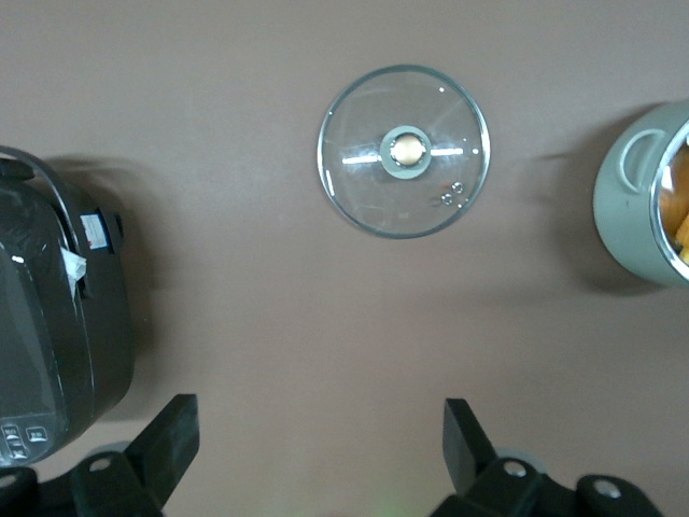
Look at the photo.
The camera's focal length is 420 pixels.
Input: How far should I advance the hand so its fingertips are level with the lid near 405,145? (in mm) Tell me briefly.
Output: Something like 402 millimeters.
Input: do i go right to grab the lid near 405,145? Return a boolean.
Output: true
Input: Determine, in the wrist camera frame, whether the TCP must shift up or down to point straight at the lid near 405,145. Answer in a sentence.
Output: Go up.
